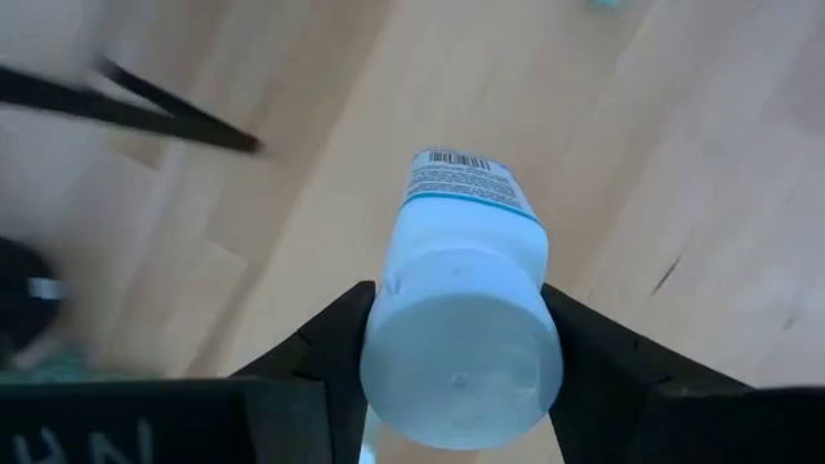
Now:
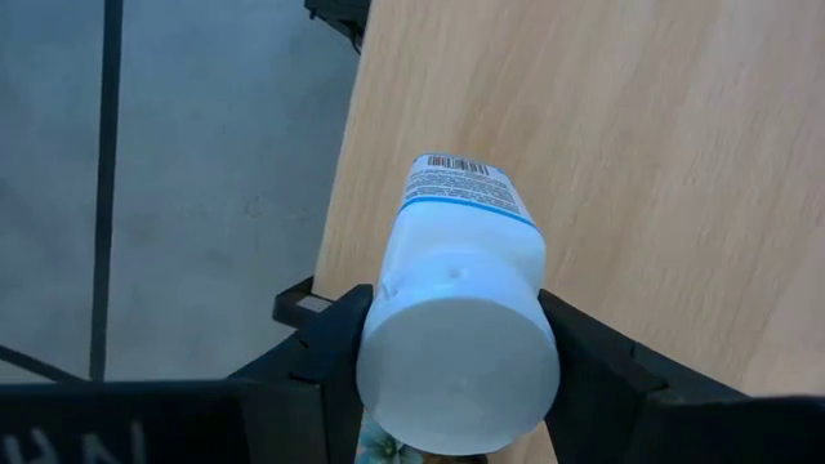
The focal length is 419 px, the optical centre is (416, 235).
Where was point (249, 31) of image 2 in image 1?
out of view
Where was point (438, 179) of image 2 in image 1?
moved
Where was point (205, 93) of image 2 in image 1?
out of view
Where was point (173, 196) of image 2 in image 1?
out of view
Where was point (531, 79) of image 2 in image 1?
out of view
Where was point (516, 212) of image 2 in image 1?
moved
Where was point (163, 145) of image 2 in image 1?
out of view
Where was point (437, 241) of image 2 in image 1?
moved
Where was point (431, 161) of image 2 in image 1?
moved
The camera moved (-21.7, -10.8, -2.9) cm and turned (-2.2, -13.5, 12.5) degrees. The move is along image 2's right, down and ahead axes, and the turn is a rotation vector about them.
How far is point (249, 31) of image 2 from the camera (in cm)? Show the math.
Match in image 1: out of view, so can't triangulate
Depth ≈ 123.5 cm
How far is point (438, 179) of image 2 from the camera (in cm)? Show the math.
Match in image 1: it moved, so can't triangulate
Depth ≈ 10.8 cm
